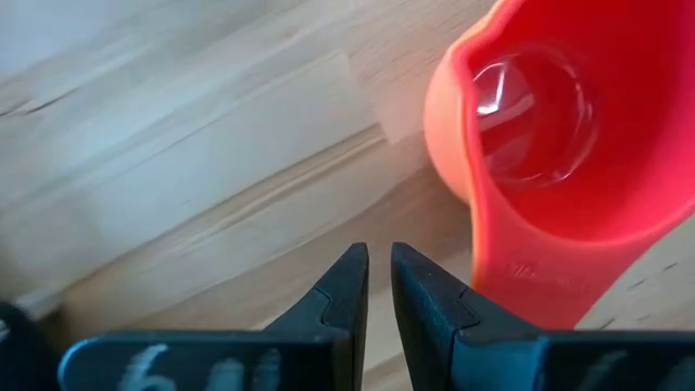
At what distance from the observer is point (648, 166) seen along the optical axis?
0.115 m

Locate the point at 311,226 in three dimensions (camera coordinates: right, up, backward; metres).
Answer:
(-0.017, -0.012, -0.152)

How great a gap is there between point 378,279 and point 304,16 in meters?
0.114

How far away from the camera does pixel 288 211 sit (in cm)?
15.0

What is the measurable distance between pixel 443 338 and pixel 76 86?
0.158 meters

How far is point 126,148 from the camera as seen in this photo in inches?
5.52

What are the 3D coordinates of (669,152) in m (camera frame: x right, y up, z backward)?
(0.102, 0.015, -0.111)

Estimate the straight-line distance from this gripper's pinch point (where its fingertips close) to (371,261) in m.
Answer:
0.049

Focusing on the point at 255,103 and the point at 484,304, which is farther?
the point at 255,103

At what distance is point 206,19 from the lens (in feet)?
0.442

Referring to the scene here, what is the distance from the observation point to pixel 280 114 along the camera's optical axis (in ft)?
0.470

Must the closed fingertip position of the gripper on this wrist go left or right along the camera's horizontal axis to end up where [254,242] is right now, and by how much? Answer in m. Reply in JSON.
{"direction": "left", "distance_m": 0.051}

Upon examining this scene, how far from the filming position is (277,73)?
140 millimetres

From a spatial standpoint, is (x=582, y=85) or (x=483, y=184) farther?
(x=582, y=85)

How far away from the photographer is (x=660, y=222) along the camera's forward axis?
98mm

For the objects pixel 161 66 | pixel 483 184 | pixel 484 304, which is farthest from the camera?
pixel 161 66

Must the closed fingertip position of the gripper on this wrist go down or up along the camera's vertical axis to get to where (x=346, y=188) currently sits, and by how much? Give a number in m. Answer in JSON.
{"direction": "up", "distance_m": 0.023}

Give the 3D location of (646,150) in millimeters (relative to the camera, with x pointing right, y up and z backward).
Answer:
(101, 16, -118)

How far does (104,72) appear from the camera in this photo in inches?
5.31

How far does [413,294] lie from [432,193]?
81mm

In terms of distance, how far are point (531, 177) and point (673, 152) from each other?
0.045 meters

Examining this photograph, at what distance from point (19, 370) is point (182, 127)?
108mm

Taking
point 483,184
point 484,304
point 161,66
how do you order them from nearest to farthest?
point 484,304, point 483,184, point 161,66

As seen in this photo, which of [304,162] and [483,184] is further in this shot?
[304,162]

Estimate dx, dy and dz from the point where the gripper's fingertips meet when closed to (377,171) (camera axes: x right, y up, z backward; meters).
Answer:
(0.002, 0.031, -0.041)

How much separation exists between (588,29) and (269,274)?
0.154m

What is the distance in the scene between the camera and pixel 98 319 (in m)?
0.151
